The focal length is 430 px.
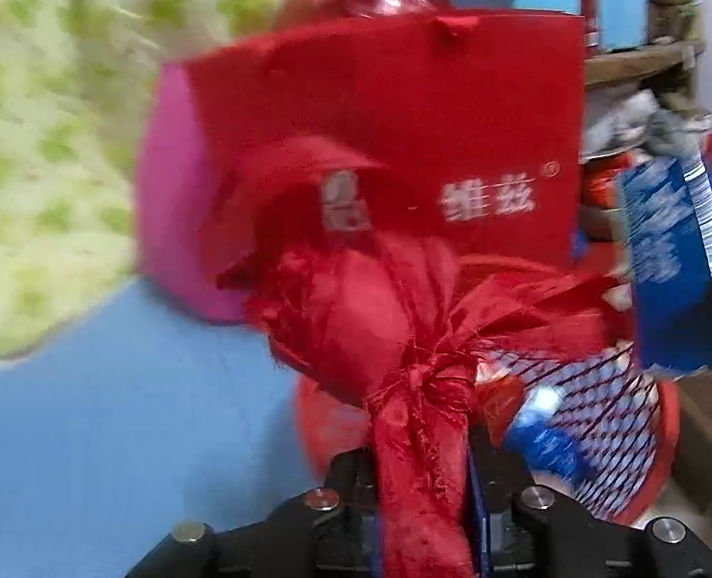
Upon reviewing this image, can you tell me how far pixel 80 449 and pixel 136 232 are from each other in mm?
378

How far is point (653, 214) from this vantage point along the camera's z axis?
173 mm

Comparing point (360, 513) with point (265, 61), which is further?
point (265, 61)

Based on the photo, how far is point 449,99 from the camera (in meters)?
0.295

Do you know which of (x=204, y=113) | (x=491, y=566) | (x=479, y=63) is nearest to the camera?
(x=491, y=566)

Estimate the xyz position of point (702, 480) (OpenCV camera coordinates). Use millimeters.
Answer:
(580, 329, 507)

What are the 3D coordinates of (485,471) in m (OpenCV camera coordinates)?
(0.026, 0.038, 0.082)

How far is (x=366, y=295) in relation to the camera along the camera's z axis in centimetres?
10.4

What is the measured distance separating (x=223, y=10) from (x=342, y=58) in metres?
0.487

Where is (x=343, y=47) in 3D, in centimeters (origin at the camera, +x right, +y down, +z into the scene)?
(-1.4, -16.9, 27.0)

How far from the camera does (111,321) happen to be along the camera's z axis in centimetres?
67.7

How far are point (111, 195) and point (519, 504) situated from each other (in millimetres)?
1050

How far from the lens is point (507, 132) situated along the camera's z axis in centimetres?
31.4

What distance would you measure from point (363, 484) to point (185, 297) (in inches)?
22.99

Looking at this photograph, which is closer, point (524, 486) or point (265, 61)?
point (524, 486)

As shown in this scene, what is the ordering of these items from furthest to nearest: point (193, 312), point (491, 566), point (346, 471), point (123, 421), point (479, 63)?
point (193, 312), point (123, 421), point (479, 63), point (346, 471), point (491, 566)

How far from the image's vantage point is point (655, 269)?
170 mm

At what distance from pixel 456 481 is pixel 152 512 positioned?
1.297ft

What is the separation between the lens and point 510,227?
1.217ft

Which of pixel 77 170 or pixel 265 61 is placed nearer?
pixel 265 61

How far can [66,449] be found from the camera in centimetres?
44.4

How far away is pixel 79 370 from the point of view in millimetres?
576

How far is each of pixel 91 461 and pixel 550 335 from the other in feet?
1.716
